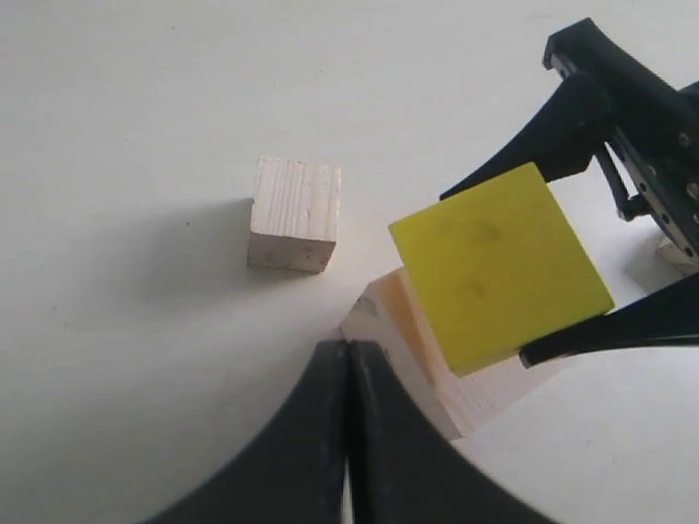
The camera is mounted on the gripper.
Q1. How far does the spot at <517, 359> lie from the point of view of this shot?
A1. 253 millimetres from the camera.

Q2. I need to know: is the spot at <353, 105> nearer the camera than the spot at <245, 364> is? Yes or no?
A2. no

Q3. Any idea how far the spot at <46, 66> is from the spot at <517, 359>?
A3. Roughly 348 millimetres in a straight line.

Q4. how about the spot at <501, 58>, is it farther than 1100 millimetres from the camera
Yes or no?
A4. no

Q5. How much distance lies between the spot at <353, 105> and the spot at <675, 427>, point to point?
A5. They're about 306 millimetres apart.

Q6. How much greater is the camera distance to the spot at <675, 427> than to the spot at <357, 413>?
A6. That's about 255 millimetres.

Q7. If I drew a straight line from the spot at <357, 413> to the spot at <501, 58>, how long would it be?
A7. About 428 millimetres apart.

